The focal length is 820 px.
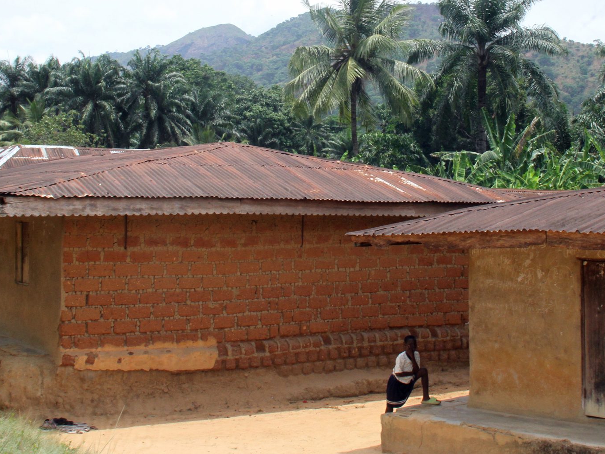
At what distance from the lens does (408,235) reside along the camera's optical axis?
7.74 meters

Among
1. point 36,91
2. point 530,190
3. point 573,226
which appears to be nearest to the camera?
point 573,226

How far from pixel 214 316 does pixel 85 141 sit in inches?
1234

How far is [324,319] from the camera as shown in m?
10.4

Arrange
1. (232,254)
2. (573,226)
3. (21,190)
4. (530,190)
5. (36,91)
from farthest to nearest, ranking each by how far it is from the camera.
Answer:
(36,91) > (530,190) > (232,254) > (21,190) > (573,226)

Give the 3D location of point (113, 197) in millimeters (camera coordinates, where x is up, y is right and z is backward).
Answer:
(295, -1881, -8317)

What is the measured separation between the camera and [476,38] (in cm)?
3278

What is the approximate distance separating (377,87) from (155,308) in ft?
81.9

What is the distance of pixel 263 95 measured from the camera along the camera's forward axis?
50705mm

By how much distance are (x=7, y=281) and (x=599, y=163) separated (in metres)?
13.8

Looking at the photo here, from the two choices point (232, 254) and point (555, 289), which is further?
point (232, 254)

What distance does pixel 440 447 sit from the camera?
7.36 meters

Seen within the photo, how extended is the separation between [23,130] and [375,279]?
106ft

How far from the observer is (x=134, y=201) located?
8.44 metres

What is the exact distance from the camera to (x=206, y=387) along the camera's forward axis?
9.56m

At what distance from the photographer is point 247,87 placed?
58925mm

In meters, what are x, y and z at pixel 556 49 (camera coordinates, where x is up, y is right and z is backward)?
(7.17, 10.23, -32.38)

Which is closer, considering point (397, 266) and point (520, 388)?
point (520, 388)

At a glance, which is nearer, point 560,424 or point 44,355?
point 560,424

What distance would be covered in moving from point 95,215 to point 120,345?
1.53 m

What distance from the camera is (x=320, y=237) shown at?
33.7 feet

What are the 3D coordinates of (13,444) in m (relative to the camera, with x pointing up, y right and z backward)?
(-1.46, -1.94, -5.65)

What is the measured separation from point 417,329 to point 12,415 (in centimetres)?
515
